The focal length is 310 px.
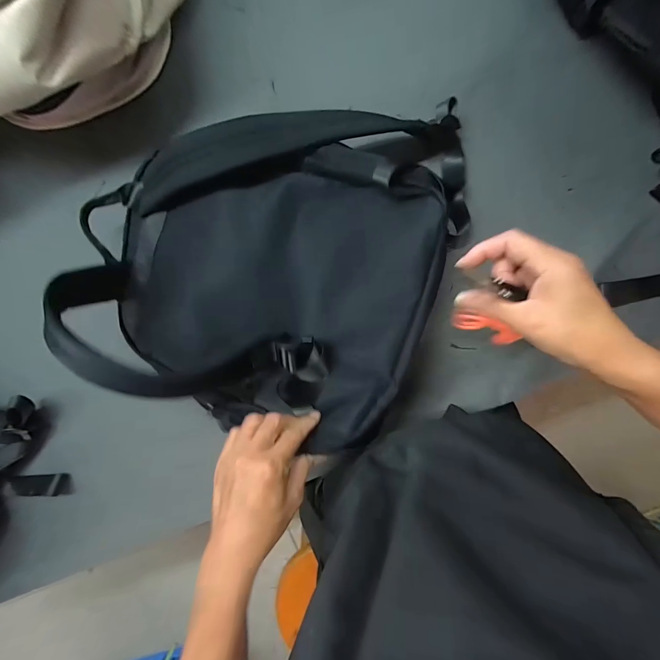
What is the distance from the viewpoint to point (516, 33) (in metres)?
0.379

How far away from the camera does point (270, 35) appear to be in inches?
15.41

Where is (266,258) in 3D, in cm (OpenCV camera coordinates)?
(-6.8, -7.7, 33.5)

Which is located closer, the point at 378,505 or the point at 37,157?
the point at 378,505

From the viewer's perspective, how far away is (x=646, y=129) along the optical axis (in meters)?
0.372

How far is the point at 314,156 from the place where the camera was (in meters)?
0.319

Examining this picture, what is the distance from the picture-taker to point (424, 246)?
0.946 feet

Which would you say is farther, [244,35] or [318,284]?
[244,35]

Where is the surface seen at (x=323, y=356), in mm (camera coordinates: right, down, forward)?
(-7, 27, 322)

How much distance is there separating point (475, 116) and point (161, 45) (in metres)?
0.400

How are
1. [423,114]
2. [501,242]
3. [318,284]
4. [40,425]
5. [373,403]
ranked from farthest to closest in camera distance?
[40,425] → [423,114] → [318,284] → [373,403] → [501,242]

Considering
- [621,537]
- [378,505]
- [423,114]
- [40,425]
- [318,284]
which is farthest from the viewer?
[40,425]

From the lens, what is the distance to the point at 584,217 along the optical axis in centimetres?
38.4

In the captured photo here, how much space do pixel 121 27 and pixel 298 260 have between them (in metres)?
0.267

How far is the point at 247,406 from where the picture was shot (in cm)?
36.0

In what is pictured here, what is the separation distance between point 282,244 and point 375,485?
0.251m

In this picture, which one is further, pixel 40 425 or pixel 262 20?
pixel 40 425

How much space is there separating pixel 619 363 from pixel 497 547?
0.456ft

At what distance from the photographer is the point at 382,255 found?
30.8 cm

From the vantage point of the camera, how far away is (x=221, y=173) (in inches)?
14.01

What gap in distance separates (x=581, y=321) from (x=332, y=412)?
0.709ft

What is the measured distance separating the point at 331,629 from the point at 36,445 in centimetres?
50.0

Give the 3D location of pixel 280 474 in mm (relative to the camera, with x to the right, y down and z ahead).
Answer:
(-40, 118, 255)
